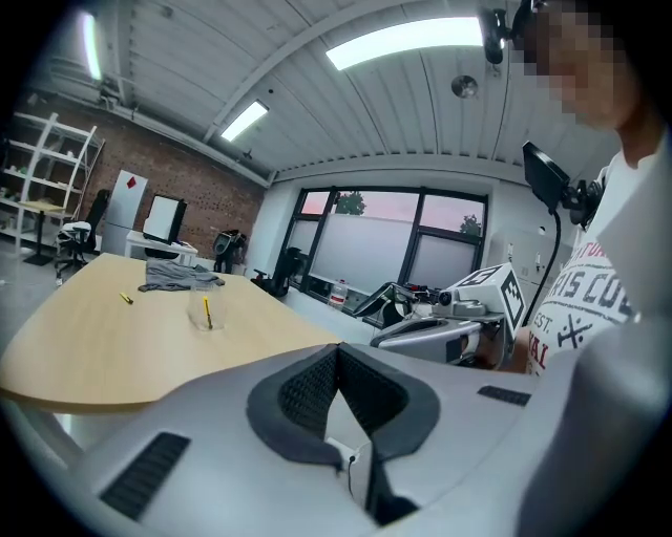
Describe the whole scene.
A wide fisheye view shows a large room with a light wood table on the left, holding a crumpled cloth, a clear container and a couple of small yellow items. A person in a printed T-shirt stands on the right beside some robotic equipment, and the grey and black gripper fills the foreground. Behind them are windows, a brick wall, white shelves and office chairs, under a white ceiling with bright lights.
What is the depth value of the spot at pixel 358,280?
2.55 meters
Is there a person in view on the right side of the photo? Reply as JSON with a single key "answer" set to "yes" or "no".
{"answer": "yes"}
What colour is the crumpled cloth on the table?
Grey
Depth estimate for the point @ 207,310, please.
0.41 meters
